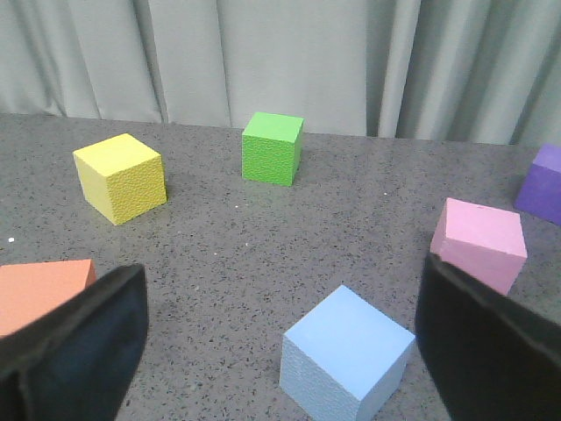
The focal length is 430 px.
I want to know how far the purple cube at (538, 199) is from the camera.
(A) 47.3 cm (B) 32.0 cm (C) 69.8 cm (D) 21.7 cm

A

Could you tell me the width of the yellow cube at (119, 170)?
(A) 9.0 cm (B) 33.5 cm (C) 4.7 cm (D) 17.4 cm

A

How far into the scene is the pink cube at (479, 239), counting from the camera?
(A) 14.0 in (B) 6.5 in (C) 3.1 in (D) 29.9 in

A

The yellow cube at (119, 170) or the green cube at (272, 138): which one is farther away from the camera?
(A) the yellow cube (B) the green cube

B

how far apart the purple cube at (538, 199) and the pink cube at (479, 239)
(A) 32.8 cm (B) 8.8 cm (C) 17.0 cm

C

